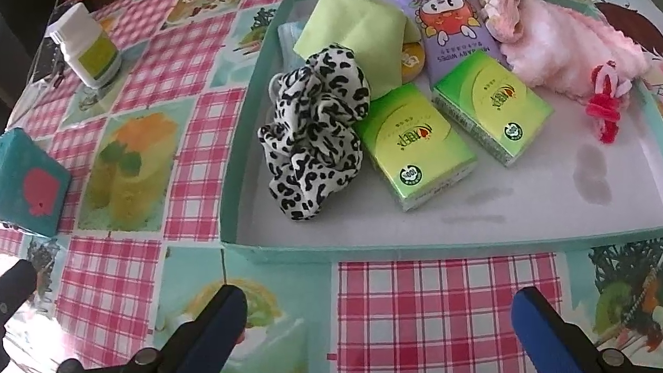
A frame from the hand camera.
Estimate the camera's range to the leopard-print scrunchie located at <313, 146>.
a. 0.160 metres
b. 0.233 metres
a
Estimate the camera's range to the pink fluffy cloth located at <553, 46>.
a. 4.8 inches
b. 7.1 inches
b
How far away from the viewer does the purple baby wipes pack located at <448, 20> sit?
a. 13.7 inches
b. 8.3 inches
b
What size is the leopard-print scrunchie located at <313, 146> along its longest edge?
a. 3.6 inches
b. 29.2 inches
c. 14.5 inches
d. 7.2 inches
a
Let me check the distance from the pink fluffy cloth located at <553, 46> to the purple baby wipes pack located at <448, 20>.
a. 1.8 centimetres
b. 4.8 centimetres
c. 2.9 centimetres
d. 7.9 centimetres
d
